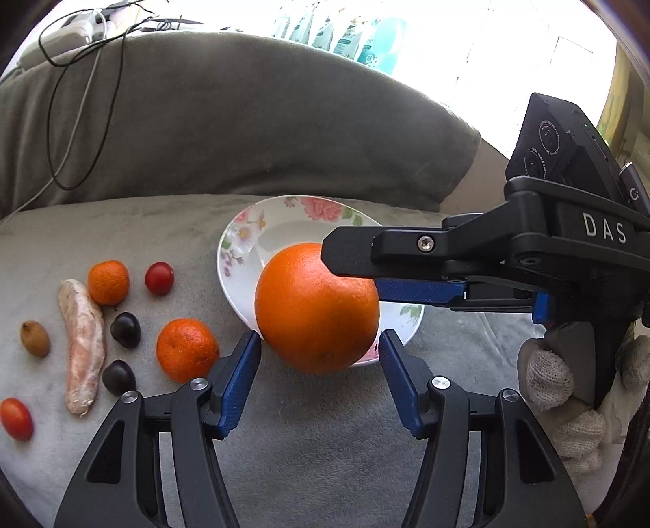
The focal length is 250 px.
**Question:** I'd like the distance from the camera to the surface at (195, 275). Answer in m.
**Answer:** 0.19

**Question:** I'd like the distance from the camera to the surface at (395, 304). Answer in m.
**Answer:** 0.21

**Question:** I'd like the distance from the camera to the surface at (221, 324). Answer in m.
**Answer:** 0.17

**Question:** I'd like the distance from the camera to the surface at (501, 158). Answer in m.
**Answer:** 0.44

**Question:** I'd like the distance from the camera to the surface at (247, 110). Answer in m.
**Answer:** 0.23

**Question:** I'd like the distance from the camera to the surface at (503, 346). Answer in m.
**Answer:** 0.24

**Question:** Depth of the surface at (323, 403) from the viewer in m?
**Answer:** 0.15

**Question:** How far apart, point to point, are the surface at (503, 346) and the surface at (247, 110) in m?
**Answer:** 0.41

